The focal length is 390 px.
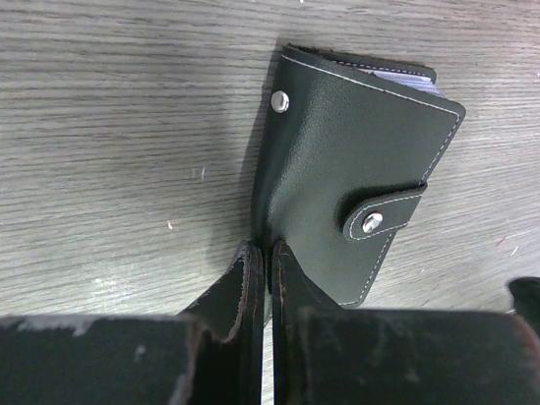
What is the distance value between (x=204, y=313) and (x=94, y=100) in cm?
6.5

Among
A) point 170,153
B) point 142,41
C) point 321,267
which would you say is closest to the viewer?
point 142,41

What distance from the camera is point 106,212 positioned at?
0.407ft

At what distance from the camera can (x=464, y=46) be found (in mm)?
157

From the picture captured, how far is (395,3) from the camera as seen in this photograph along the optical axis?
13.1 cm

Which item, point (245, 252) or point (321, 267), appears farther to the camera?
point (321, 267)

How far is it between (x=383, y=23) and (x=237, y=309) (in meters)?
0.109

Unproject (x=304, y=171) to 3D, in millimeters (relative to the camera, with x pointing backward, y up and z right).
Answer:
(-131, 10, 12)

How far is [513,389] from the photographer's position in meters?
0.030

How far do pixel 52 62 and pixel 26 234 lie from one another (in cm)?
5.2

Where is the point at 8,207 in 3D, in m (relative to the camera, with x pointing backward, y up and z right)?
(-0.109, -0.002, -0.074)

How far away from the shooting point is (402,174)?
0.152 meters

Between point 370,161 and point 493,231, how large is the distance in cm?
17.4

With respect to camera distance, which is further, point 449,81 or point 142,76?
point 449,81

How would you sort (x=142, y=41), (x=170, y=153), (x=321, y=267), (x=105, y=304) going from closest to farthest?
(x=142, y=41)
(x=170, y=153)
(x=105, y=304)
(x=321, y=267)

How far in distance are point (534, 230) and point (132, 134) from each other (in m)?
0.313

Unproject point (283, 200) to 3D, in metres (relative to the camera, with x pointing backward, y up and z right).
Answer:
(-0.134, 0.001, 0.005)

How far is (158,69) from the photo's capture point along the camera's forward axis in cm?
10.8

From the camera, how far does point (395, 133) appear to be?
0.454 ft

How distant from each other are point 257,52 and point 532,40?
0.140m

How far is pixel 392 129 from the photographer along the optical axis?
0.137 metres

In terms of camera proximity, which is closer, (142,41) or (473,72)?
(142,41)

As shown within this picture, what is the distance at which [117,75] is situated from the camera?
104 mm
